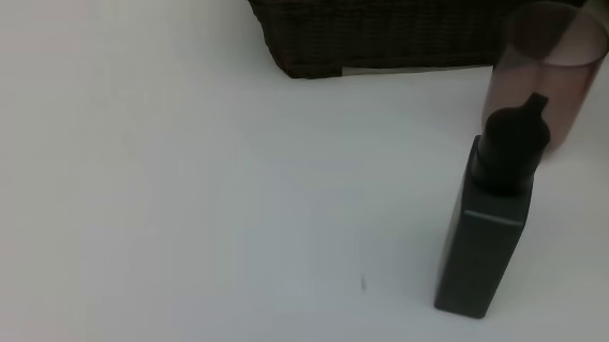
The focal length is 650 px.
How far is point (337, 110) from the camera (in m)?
0.52
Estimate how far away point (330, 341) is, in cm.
39.7
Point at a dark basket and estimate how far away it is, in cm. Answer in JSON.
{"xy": [332, 11], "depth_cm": 46.8}
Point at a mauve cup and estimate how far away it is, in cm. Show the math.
Pixel: (555, 48)
Edge pixels: (502, 53), (588, 90)
Span in the image = √((588 − 502)² + (90 − 53)²) = 94 px
Actual span ≈ 6.3 cm
Distance = focal length × actual span ÷ span in the image = 650 × 6.3 ÷ 94 = 43.6 cm
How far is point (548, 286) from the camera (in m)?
0.43
